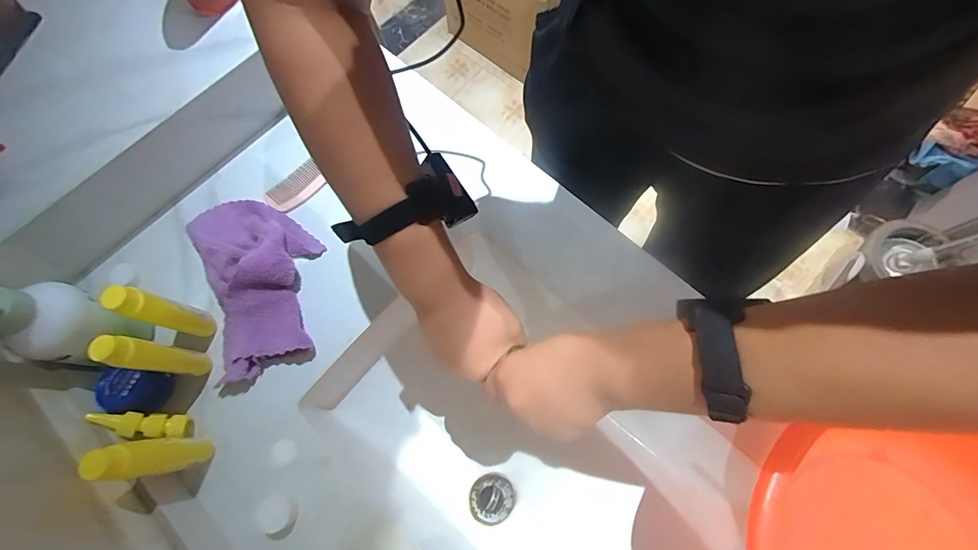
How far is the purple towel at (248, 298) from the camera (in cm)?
54.1
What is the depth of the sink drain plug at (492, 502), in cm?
60.9
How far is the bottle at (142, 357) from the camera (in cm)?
47.6
